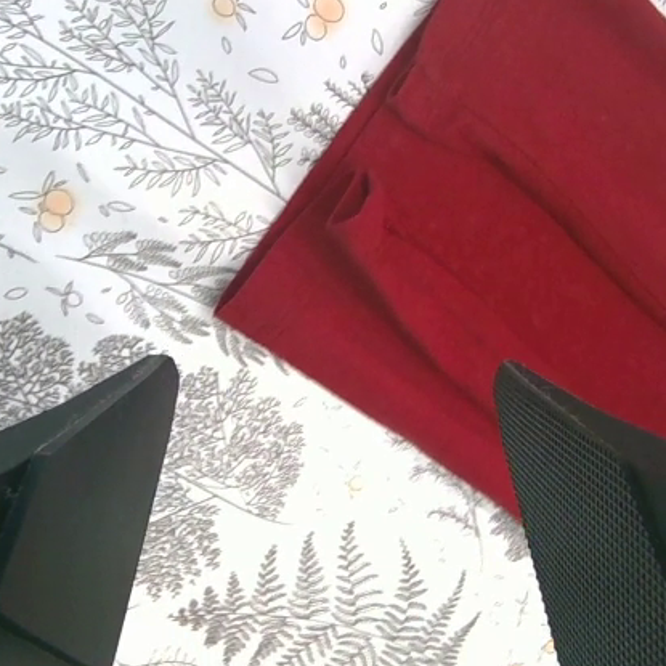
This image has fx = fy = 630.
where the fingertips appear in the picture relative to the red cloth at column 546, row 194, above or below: below
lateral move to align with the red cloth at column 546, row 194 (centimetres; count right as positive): 9.6
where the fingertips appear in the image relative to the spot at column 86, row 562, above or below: above
